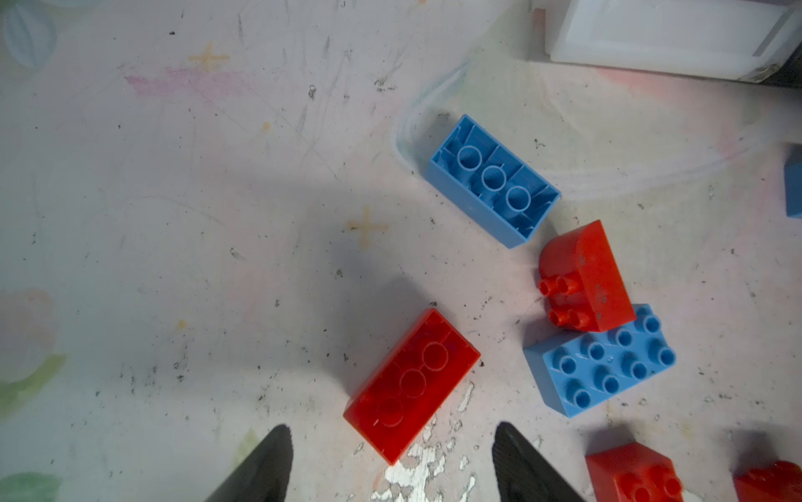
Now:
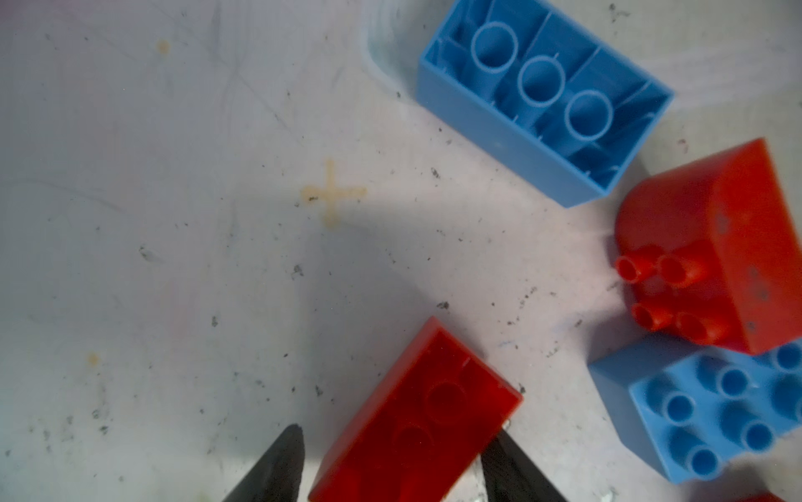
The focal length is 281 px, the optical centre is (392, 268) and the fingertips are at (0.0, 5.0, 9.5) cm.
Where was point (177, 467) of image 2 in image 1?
[233, 410]
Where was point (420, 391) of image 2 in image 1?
[419, 348]
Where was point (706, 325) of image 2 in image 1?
[580, 316]
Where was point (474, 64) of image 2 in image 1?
[458, 164]
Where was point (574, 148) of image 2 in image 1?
[511, 215]
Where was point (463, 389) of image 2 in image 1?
[445, 348]
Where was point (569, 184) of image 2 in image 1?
[509, 234]
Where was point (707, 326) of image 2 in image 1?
[580, 317]
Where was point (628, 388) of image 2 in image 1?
[542, 355]
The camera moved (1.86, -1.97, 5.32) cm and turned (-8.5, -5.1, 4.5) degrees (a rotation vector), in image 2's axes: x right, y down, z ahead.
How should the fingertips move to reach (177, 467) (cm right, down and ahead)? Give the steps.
Match in image 1: (233, 410)
Lens distortion: small
With the camera's turn undone = (233, 410) rotated by (8.5, 5.1, -4.5) degrees = (282, 366)
Disparity in x = 282 − 177 = 105 px
Pixels from centre = 282 − 392 = -110 px
Depth = (focal length × move right − pixels from centre × move ahead) / disparity = (281 × 1.86 − (-110) × 5.32) / 105 = (522.66 − (-585.2)) / 105 = 1107.86 / 105 = 10.6 cm
Right of the camera ≈ -8.1 cm
Down from the camera ≈ 7.0 cm
Offset = (right, down, depth) − fingertips = (-8.1, 7.0, 10.6) − (0.0, 5.0, 9.5) = (-8.1, 2.0, 1.1) cm
Is that point where the fingertips would close? no
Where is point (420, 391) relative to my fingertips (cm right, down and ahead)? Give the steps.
Match in image 1: (419, 348)
Lens distortion: small
With the camera's turn undone = (419, 348) rotated by (8.5, 5.1, -4.5) degrees = (448, 302)
Disparity in y = 302 − 391 = -89 px
Pixels from centre = 302 − 268 = 34 px
Depth = (focal length × move down − pixels from centre × move ahead) / disparity = (281 × (-1.97) − 34 × 5.32) / (-89) = (-553.57 − 180.88) / (-89) = -734.45 / (-89) = 8.3 cm
Right of the camera ≈ 0.9 cm
Down from the camera ≈ 3.4 cm
Offset = (right, down, depth) − fingertips = (0.9, 3.4, 8.3) − (0.0, 5.0, 9.5) = (0.9, -1.6, -1.2) cm
Is that point where the fingertips would close? no
